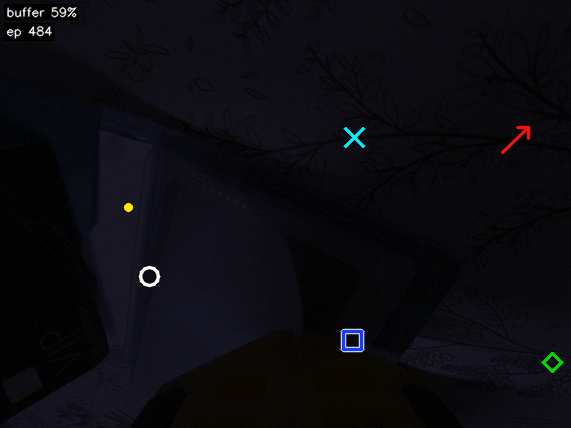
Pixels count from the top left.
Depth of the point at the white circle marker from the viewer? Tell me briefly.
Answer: Close to 4.5 inches.
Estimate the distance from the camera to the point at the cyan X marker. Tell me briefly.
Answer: Roughly 3.2 inches.
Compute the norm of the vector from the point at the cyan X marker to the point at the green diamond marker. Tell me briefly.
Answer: Just about 3.0 inches.
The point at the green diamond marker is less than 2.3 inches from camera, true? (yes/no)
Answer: no
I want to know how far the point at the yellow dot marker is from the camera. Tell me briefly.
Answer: Approximately 4.2 inches.
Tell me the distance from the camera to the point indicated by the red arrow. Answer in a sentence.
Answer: It's 2.7 inches away.
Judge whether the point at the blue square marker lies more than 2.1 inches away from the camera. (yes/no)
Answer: yes
